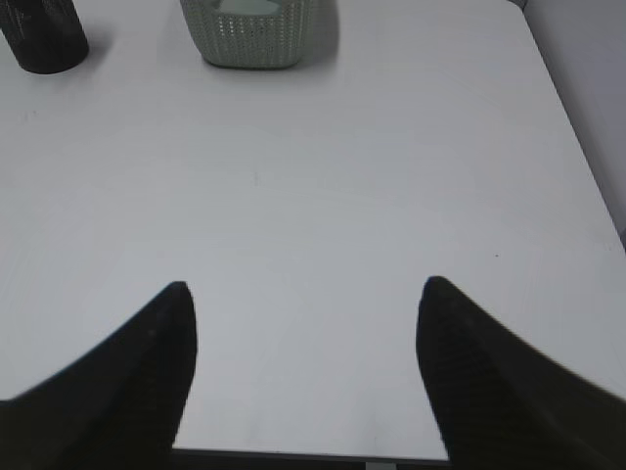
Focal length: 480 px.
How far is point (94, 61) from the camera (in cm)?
54.6
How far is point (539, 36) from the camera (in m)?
0.623
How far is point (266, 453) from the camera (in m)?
0.307
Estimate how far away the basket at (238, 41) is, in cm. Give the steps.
Actual span ~ 12.6 cm
Edge pixels: (191, 34), (309, 34)
Span in pixels = 309 - 191 = 118 px
Distance = focal length * actual span / span in pixels = 480 * 12.6 / 118 = 51.3 cm
